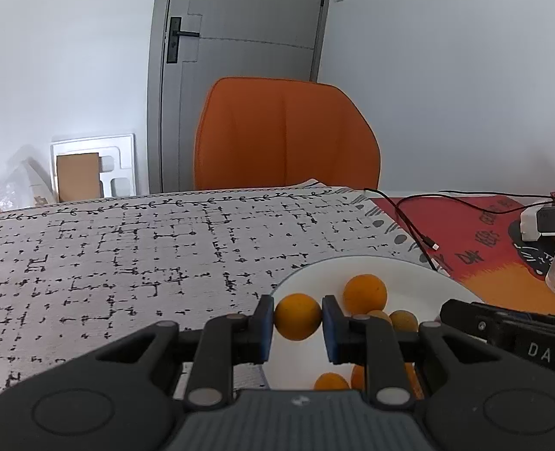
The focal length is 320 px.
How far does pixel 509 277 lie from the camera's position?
35.3 centimetres

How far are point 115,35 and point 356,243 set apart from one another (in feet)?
4.95

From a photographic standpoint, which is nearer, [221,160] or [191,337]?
[191,337]

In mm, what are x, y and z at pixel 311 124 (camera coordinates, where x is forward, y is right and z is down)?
(769, 81, -251)

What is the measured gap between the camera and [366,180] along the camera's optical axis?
778 millimetres

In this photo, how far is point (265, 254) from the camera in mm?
342

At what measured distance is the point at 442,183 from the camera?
36.55 inches

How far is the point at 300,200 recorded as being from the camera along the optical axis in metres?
0.47

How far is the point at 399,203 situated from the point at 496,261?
0.20 m

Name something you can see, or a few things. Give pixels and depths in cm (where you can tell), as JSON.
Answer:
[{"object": "black cable", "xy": [407, 220]}, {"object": "black-and-white patterned cloth", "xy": [130, 258], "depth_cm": 30.9}, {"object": "white plate", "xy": [415, 280], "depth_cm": 27.7}, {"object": "small orange fruit", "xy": [297, 315], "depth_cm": 12.8}, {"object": "orange chair", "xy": [286, 133], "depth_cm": 76.0}]

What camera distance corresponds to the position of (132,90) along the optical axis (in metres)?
1.36

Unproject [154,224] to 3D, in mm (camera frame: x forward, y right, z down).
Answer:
(369, -149, -1)

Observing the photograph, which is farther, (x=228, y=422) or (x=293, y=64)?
(x=293, y=64)

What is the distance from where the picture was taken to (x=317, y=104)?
2.519 ft

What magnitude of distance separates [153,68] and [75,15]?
52.7 centimetres

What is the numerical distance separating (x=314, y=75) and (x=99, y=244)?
5.252ft

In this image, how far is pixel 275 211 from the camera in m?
0.43

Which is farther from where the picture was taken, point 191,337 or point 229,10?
point 229,10
